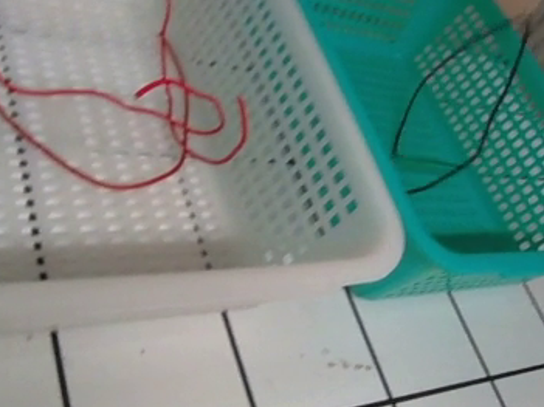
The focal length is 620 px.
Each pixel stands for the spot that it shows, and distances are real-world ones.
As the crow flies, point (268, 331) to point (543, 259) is 18 cm.
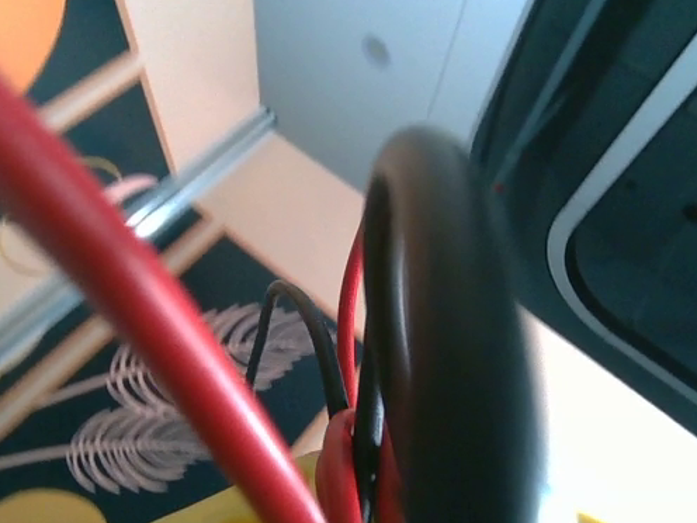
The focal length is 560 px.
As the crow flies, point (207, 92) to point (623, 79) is 147 cm.
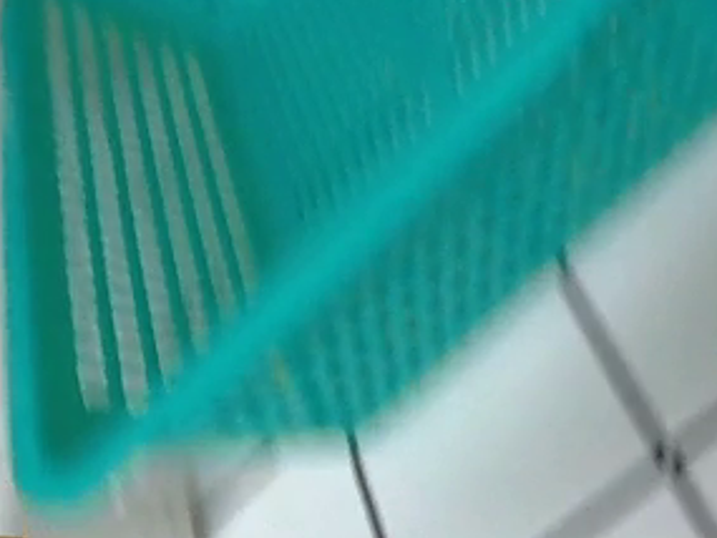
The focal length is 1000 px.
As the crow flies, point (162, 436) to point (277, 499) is 12 cm.
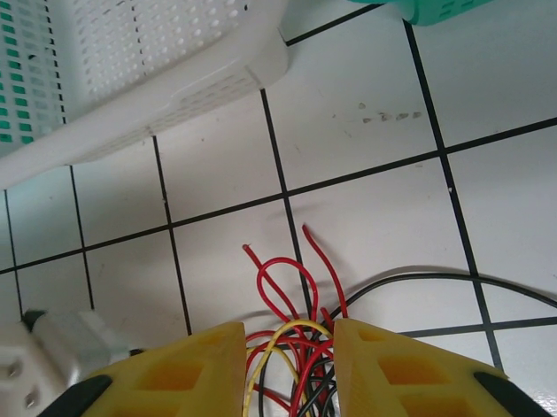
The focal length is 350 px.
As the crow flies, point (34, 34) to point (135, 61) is 9 cm.
